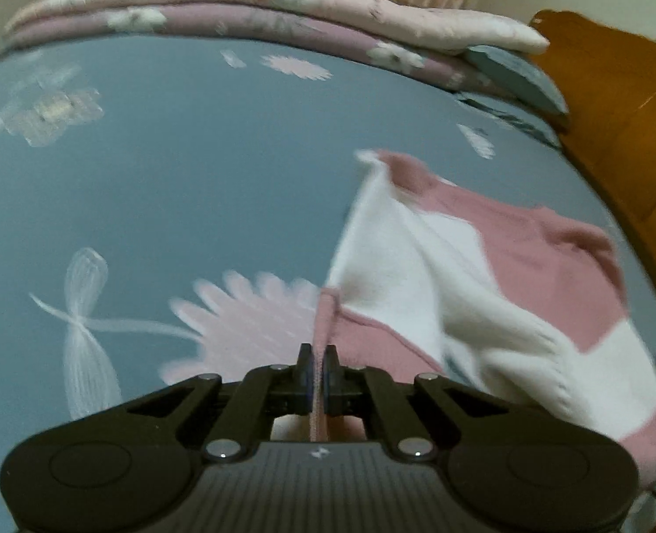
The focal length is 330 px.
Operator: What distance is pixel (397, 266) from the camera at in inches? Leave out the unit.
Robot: 8.9
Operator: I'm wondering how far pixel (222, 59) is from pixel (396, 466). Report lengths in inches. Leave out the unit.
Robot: 26.8
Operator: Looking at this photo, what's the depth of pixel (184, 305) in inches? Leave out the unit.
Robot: 7.7
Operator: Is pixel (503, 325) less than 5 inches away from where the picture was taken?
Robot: No.
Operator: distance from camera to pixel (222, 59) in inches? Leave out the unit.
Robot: 20.5
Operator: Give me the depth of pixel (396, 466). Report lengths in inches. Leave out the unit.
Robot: 2.0
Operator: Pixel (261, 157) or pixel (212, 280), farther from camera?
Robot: pixel (261, 157)
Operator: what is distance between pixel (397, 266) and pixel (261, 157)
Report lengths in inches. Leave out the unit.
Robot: 7.6
